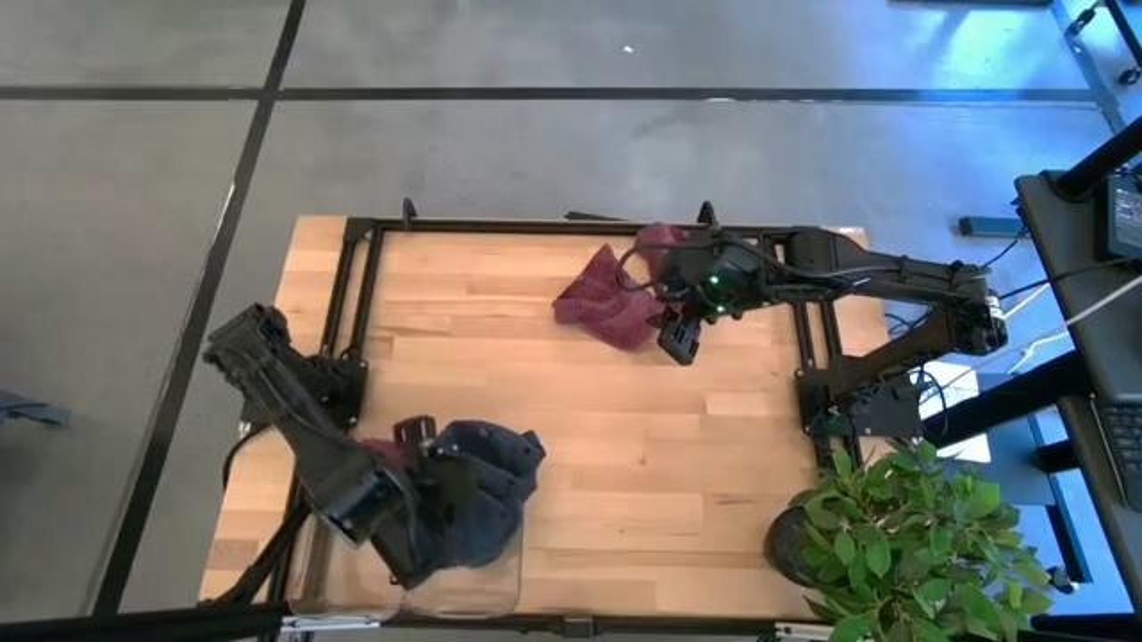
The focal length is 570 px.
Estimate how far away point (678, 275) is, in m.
0.69
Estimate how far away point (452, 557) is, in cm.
68.2
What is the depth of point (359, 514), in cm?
60.2
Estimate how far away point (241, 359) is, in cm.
59.7
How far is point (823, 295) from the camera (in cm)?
61.0
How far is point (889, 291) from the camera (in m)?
0.63
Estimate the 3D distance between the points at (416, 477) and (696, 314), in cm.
40.1
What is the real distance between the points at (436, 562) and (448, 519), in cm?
12.4
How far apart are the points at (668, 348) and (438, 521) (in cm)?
35.6
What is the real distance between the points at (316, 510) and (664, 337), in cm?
42.5
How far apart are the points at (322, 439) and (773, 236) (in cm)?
52.9
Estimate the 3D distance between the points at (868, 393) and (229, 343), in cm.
90.3
